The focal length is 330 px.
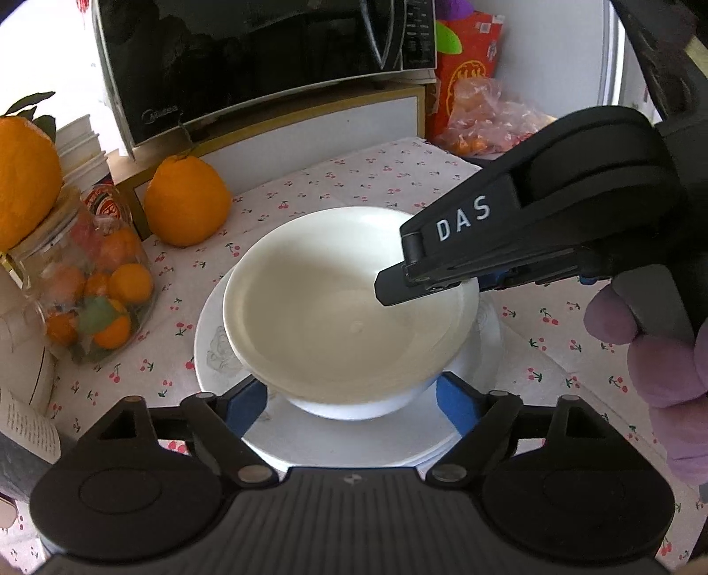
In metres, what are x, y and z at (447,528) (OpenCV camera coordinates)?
(0.016, 0.038, 0.044)

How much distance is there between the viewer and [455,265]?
9.3 cm

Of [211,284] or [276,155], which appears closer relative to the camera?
[211,284]

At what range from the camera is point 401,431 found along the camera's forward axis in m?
0.14

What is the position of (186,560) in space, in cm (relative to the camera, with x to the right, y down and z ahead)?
(-2.5, 3.9, 3.4)

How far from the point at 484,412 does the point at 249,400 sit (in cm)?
8.4

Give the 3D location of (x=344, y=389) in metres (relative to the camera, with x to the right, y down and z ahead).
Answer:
(-0.003, 0.032, 0.117)

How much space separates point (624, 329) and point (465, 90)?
703mm

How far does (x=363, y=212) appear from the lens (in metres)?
0.19

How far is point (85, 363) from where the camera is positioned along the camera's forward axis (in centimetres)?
22.0

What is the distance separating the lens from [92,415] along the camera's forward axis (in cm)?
18.7

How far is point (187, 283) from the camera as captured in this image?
10.94 inches

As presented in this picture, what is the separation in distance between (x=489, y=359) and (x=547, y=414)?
0.261ft

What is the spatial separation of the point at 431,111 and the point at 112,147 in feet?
2.09

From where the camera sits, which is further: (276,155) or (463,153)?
(463,153)

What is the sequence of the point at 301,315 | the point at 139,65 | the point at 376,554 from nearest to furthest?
1. the point at 376,554
2. the point at 301,315
3. the point at 139,65

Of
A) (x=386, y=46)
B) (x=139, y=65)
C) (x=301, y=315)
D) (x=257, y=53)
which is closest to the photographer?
(x=301, y=315)

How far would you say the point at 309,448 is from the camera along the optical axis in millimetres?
140

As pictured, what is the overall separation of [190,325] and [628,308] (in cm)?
27.3

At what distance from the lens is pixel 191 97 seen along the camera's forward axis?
272 millimetres

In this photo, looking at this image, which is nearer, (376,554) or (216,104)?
(376,554)

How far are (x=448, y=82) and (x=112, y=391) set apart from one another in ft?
2.51

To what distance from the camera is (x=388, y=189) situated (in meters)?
0.38
